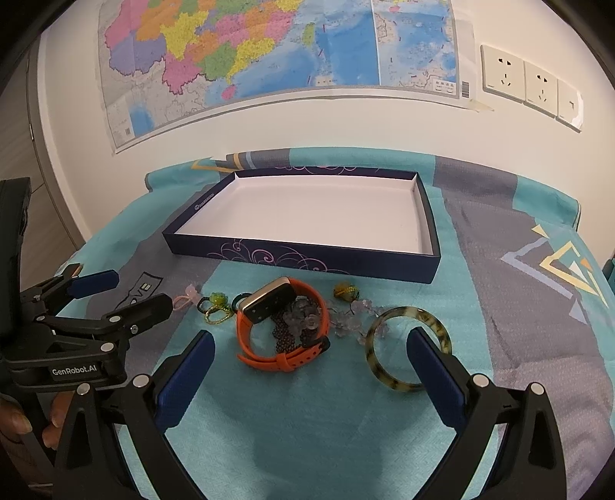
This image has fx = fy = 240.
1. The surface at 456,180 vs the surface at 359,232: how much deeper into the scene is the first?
About 7.4cm.
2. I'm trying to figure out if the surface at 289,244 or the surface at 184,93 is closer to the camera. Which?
The surface at 289,244.
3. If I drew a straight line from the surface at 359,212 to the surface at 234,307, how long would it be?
About 18.3cm.
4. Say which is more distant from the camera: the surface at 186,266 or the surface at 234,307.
The surface at 186,266.
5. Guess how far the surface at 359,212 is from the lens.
About 27.8cm.
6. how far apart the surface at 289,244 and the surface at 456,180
About 32.1cm.
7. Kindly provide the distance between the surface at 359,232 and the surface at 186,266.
About 19.8cm.
